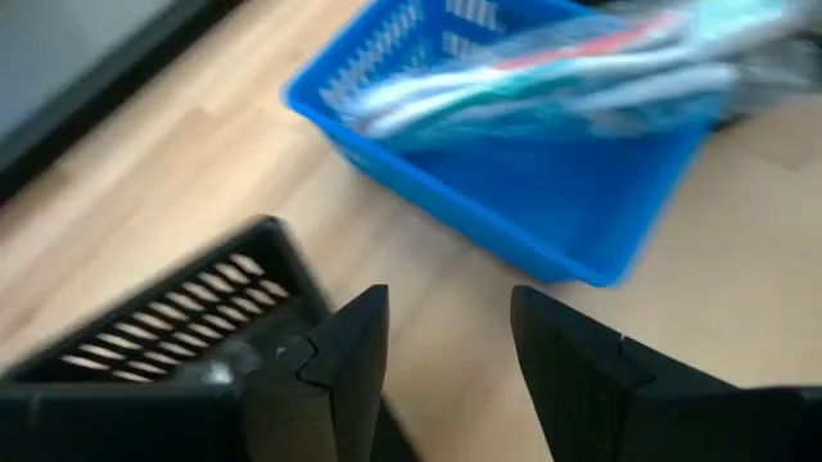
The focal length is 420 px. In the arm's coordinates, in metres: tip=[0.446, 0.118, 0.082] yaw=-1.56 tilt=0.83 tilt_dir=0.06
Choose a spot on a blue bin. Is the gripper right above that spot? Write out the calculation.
Blue bin: pixel (558, 203)
Spot straight below the gripper: (448, 363)
Gap right in the image ≈ 0.058 m
Gap up in the image ≈ 0.075 m
Image right, in the arm's axes = (cos(yaw), sin(yaw)) = (cos(-1.56), sin(-1.56)) = (0.011, -1.000)
Image up, in the arm's axes = (-sin(yaw), cos(yaw)) = (1.000, 0.011)
Move = gap right × image right + gap up × image up = 0.058 × (0.011, -1.000) + 0.075 × (1.000, 0.011) = (0.076, -0.057) m
Goal = tip + move = (0.446, 0.118) + (0.076, -0.057) = (0.522, 0.061) m
Length of the move = √(0.076² + (-0.057)²) = 0.095 m
Lined up (within 0.02 m)? 0.095 ≥ 0.02, so no
